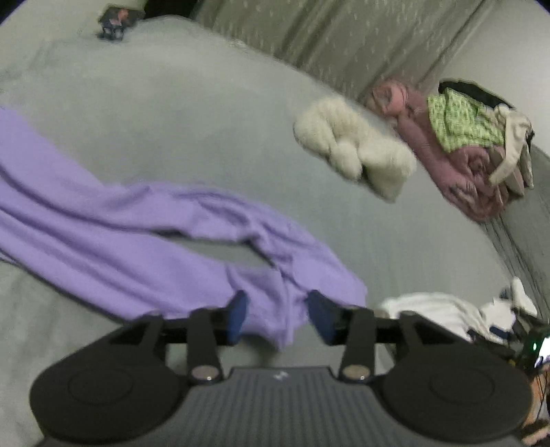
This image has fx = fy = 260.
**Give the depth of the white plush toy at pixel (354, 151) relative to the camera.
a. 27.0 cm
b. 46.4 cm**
b

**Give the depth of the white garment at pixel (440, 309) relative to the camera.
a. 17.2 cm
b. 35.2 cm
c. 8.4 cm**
b

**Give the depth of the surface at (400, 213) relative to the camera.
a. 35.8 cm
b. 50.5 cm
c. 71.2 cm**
b

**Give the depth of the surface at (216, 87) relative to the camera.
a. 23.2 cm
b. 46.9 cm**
b

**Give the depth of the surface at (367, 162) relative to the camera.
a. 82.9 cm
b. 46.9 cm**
b

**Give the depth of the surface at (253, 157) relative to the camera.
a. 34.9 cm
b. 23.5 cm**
a

